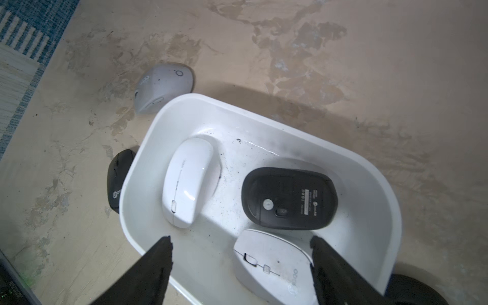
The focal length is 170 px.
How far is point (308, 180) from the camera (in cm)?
18.0
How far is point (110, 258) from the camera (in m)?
0.263
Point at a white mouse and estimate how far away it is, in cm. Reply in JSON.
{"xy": [194, 167], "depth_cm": 21.3}
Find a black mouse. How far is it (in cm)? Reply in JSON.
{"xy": [119, 166], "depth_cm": 25.9}
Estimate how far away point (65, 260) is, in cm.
28.8
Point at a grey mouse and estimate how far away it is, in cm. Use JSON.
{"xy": [166, 81], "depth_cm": 25.5}
